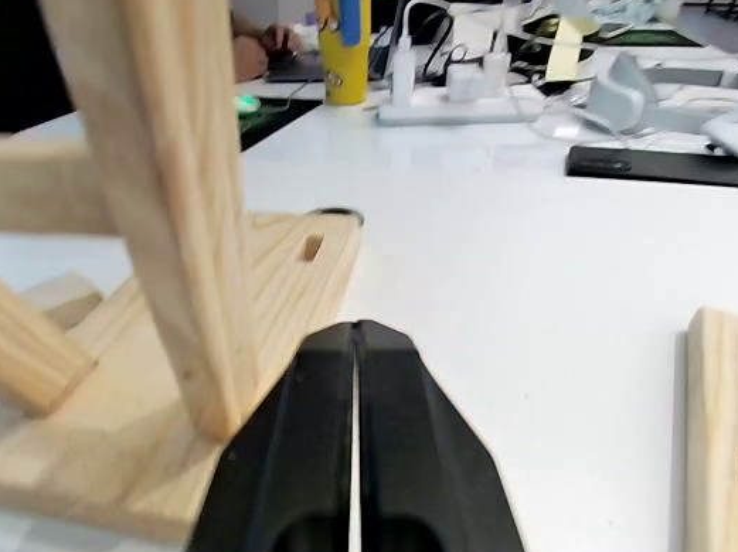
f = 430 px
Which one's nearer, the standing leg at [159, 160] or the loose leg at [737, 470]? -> the standing leg
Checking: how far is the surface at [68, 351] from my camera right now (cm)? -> 18.9 cm
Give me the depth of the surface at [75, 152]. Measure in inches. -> 3.9 in
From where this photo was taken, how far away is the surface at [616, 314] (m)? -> 0.265 m
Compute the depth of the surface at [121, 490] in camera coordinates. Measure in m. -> 0.149 m
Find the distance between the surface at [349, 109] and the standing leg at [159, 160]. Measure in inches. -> 26.5 in
